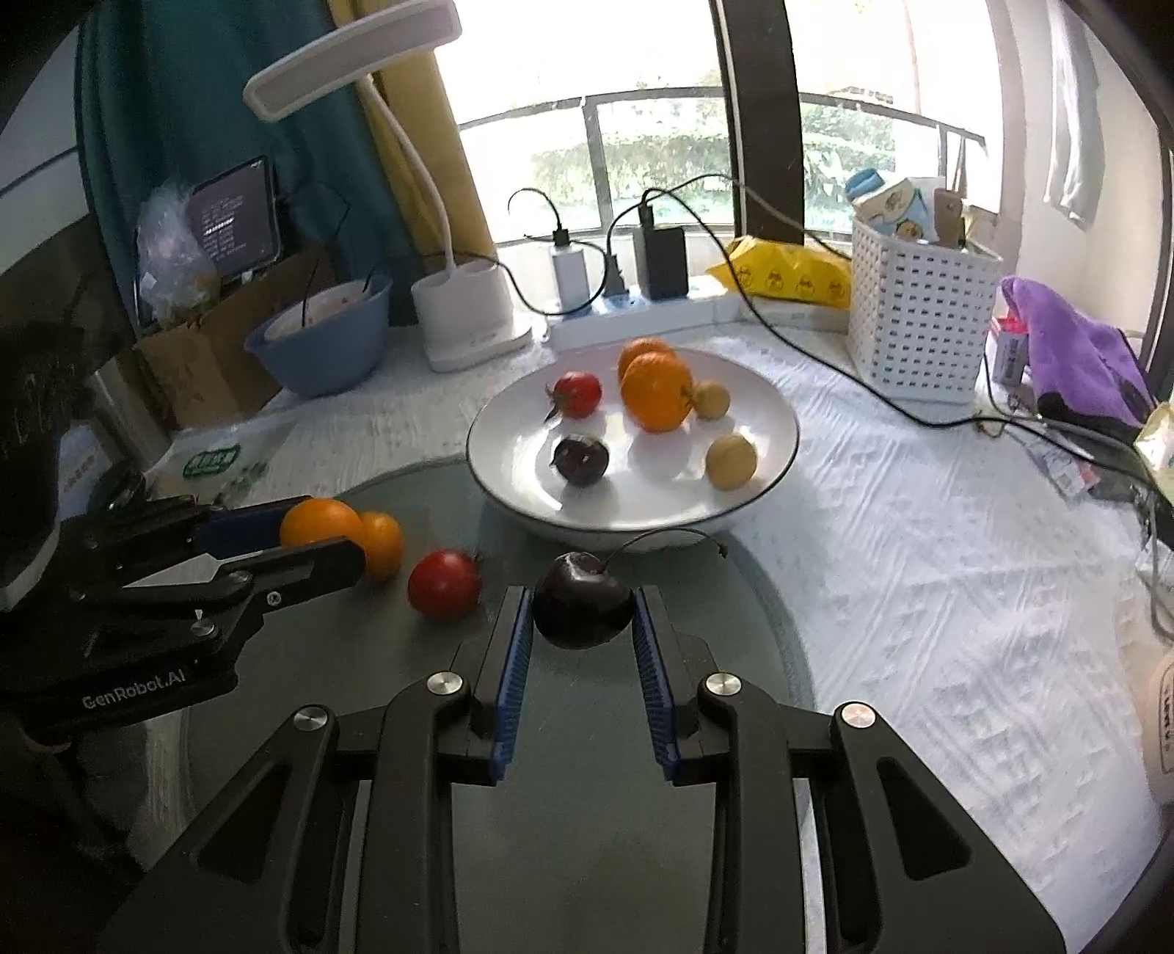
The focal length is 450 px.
### Does the dark cherry have to move farther from or closer to the camera to get to the small red tomato seen at (577, 392)? Format: JSON
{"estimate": "farther"}

### Would a 2 centimeters gap between the fingers be wide enough for the small red tomato seen at (577, 392)? Format: JSON
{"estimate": false}

### If the dark cherry stays put, which way does the white plate seen at (770, 455) go to reach it, right or left? Format: JSON
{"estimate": "left"}

### In the image, is the small red tomato seen at (577, 392) up or down from the dark cherry? Format: JSON
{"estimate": "up"}

### In this photo, which way must the white plate seen at (770, 455) travel vertically to reach the dark cherry: up or down? Format: JSON
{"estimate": "down"}

### In this wrist-camera shot, is the white plate seen at (770, 455) to the right or the left of the small red tomato seen at (577, 392)? Format: JSON
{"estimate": "right"}

